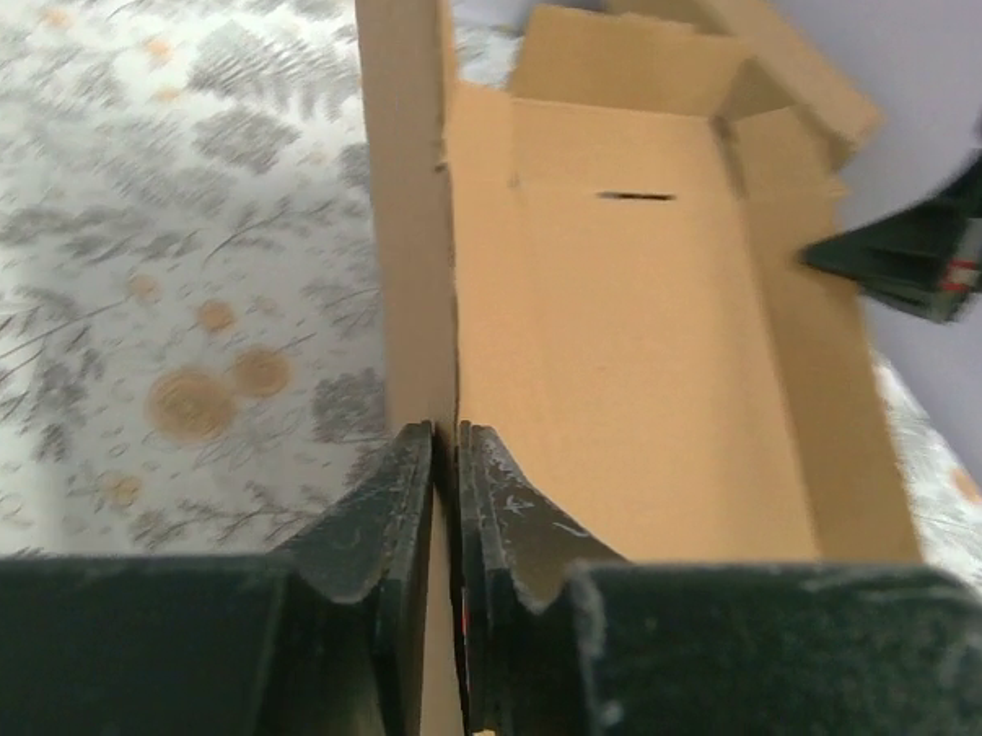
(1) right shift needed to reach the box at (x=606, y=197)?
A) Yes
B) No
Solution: A
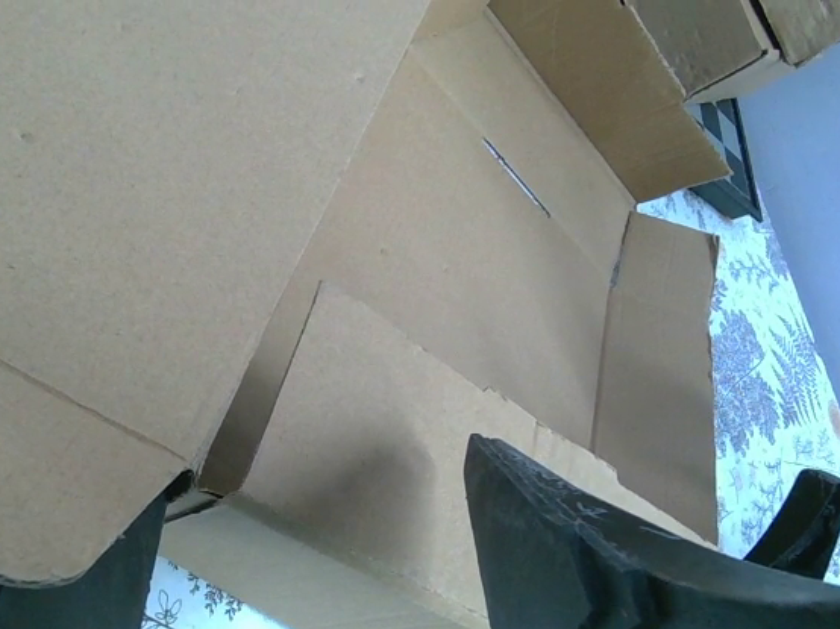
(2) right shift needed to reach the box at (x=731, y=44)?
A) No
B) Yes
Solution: B
